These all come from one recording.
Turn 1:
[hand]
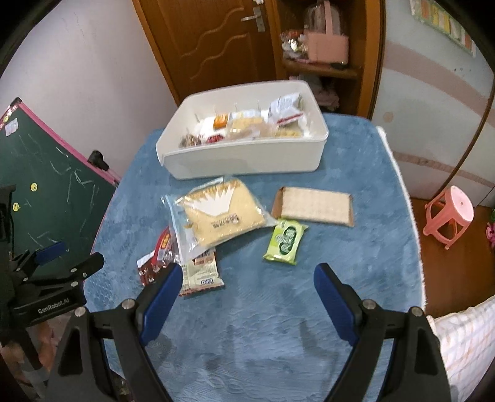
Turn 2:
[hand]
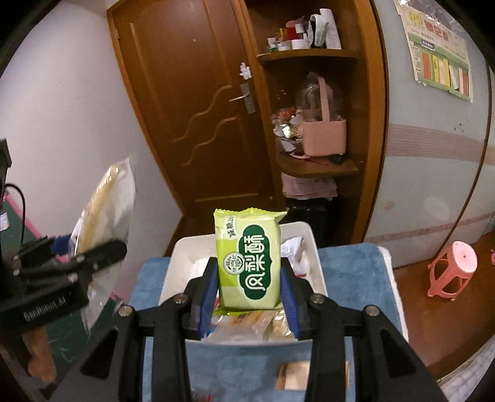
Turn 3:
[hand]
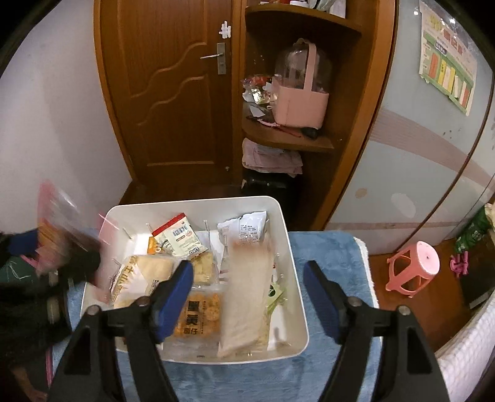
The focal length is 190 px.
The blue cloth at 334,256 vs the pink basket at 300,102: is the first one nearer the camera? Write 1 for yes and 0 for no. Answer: 1
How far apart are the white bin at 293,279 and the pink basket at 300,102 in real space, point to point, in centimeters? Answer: 54.1 cm
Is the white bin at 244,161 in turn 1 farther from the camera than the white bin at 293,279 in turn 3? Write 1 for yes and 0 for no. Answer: 1
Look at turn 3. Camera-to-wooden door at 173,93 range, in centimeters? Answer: 87.7 cm
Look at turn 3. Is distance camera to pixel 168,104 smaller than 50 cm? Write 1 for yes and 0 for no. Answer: 0
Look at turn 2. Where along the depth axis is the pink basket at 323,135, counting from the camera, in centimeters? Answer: 62.1 cm
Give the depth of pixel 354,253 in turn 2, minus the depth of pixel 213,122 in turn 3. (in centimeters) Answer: -65.4 cm
